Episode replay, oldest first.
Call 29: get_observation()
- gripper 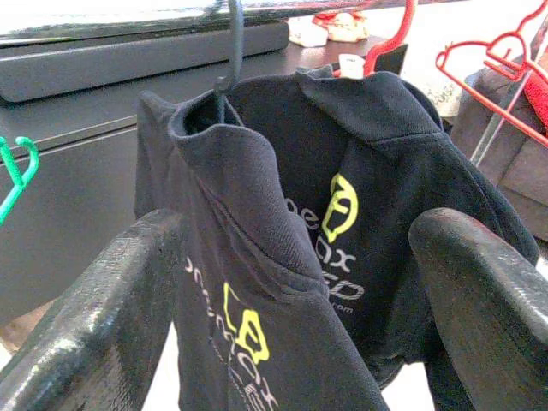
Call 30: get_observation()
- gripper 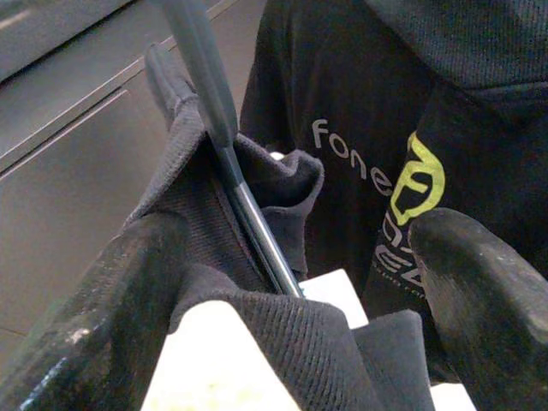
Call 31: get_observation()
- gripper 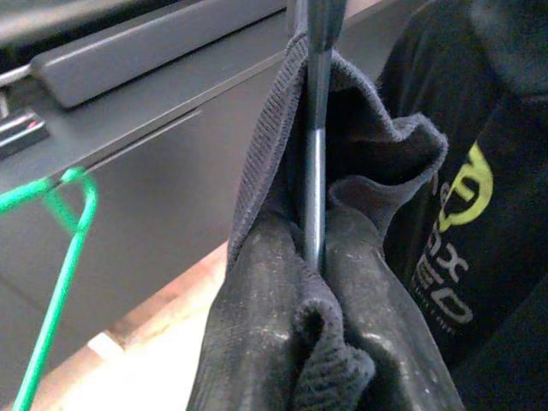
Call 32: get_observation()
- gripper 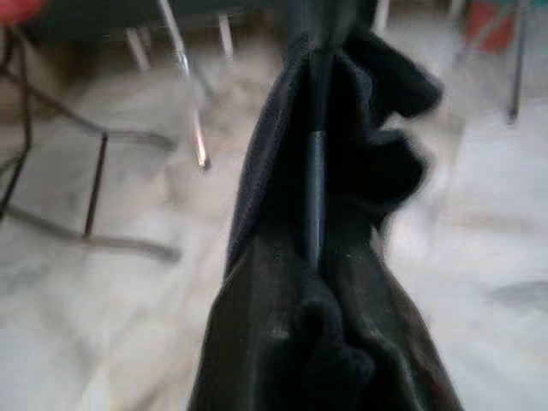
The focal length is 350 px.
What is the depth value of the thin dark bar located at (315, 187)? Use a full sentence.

The thin dark bar located at (315, 187) appears at a camera distance of 3.1in.

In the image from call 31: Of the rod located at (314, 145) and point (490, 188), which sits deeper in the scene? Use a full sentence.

Between the rod located at (314, 145) and point (490, 188), the more distant from the lens is point (490, 188).

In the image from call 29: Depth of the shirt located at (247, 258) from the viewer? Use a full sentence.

From where the picture was taken, the shirt located at (247, 258) is about 6.3in away.

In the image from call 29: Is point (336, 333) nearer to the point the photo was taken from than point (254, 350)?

yep

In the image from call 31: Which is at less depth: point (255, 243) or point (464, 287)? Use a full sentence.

For point (255, 243) versus point (464, 287), closer to the camera is point (255, 243).

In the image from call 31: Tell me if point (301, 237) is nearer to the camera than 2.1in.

nope

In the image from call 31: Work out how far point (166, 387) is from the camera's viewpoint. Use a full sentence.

Relative to the camera, point (166, 387) sits at a depth of 31.4in.

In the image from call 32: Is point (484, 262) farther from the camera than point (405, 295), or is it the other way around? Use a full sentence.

Ranking point (484, 262) and point (405, 295) by depth, the farther comes out as point (484, 262).

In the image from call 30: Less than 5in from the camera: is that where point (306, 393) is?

yep

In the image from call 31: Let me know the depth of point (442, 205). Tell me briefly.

Looking through the camera, point (442, 205) is about 12.0in away.

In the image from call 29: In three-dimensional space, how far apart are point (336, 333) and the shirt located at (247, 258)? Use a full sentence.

The distance from point (336, 333) to the shirt located at (247, 258) is 2.0in.

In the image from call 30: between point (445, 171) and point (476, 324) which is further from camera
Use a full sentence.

Comparing how far point (445, 171) and point (476, 324) are from the camera, the farther is point (445, 171).

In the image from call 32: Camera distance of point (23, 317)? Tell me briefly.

The distance between the lens and point (23, 317) is 33.4in.

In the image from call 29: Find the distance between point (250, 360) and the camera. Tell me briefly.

The range from the camera to point (250, 360) is 10.0in.

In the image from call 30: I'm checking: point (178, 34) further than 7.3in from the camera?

nope

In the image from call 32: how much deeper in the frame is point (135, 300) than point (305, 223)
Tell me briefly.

With point (305, 223) set to zero depth, point (135, 300) sits at 30.6in.

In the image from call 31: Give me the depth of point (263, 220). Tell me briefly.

Measured from the camera, point (263, 220) is 3.2in away.

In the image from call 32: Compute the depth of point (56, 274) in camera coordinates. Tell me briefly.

Point (56, 274) lies at roughly 35.7in from the camera.

